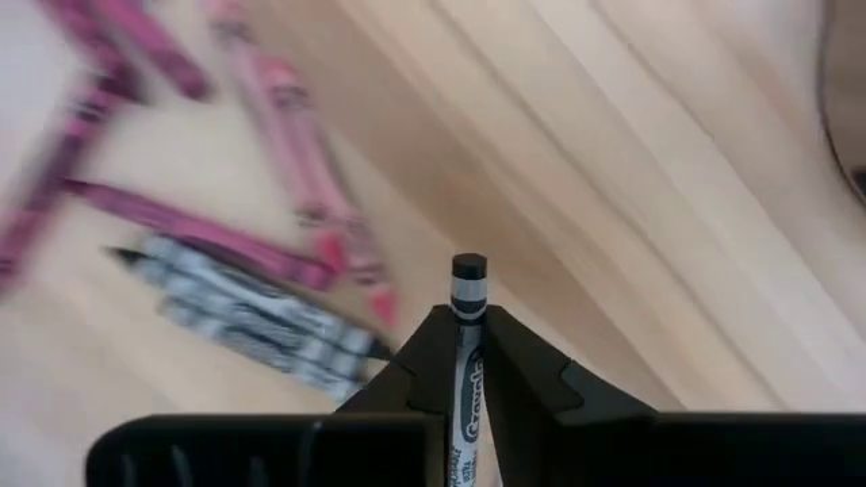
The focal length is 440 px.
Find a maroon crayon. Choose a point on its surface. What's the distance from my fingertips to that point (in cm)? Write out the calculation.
Where the fingertips would meet: at (473, 321), depth ≈ 10.9 cm
Maroon crayon: at (257, 254), depth ≈ 14.4 cm
Ahead = object depth - fingertip depth = 14.4 - 10.9 = 3.5 cm
Right of the fingertips ≈ -6.7 cm
Down from the fingertips ≈ -1.6 cm
Straight-line distance = √(ahead² + right² + down²) = √(3.5² + (-6.7)² + (-1.6)²) = 7.7 cm
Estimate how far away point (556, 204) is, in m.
0.146
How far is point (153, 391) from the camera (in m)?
0.155
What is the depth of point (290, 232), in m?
0.147
